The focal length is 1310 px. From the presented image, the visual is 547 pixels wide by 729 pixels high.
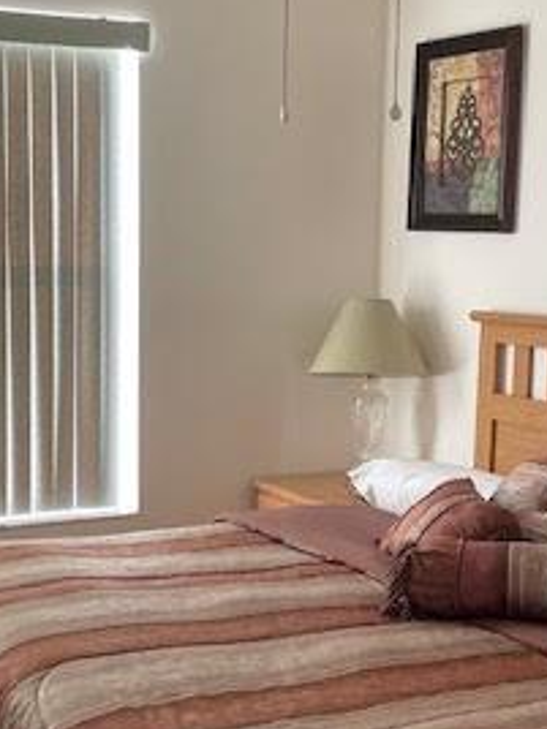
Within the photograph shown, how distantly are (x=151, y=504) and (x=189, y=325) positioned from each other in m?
0.61

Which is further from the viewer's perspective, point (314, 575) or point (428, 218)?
point (428, 218)

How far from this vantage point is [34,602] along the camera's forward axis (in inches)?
108

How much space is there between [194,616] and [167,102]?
2.06 meters

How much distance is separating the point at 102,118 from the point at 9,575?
5.77 ft

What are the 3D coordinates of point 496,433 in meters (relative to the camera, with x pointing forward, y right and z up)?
(4.06, 0.68, -0.21)

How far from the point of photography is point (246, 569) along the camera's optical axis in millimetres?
3107

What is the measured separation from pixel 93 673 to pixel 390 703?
534 mm

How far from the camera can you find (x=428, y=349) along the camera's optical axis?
4484 mm

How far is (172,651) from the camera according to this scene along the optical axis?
2.48 meters

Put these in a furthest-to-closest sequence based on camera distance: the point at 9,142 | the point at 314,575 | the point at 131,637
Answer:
the point at 9,142
the point at 314,575
the point at 131,637

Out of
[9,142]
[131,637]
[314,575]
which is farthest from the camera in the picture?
[9,142]

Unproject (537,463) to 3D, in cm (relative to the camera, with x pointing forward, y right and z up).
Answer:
(330, 65, -25)

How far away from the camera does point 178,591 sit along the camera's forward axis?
289 cm

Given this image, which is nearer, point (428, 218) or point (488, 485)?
point (488, 485)

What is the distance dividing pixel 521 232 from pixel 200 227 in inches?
40.7

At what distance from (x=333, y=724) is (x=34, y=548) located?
125 centimetres

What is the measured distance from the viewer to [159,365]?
14.1 feet

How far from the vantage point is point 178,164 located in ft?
14.0

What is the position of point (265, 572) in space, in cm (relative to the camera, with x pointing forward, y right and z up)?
(310, -2, -49)

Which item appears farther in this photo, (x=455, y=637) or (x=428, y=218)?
(x=428, y=218)

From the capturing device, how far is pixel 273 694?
2.30m

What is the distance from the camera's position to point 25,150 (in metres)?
4.02
